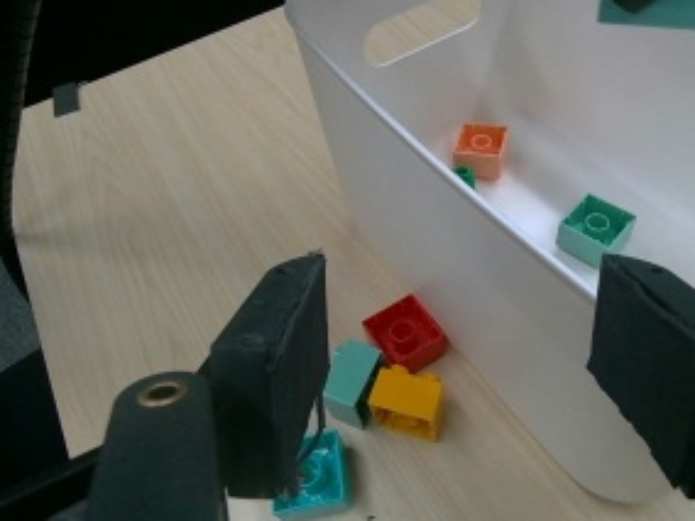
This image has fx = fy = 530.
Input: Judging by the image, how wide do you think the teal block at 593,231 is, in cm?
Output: 3.4cm
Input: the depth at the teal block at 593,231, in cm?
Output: 30.0cm
